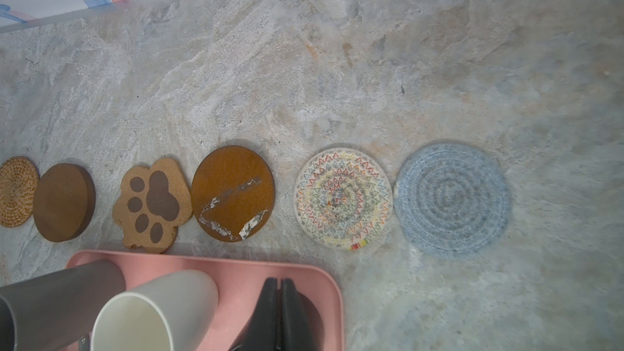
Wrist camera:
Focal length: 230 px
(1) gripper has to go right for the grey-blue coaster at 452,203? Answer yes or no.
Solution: yes
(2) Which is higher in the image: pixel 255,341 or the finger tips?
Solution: the finger tips
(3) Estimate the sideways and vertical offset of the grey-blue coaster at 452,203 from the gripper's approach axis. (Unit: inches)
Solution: right by 6.9 in; down by 2.4 in
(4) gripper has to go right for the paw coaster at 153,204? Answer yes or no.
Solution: no
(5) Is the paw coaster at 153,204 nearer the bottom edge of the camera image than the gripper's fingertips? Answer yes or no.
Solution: no
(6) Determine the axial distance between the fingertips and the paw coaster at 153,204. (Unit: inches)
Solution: approximately 7.8 in
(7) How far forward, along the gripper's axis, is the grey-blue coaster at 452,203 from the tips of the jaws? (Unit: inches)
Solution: approximately 5.4 in
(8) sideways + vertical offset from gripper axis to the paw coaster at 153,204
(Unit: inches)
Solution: left by 7.0 in; down by 4.3 in
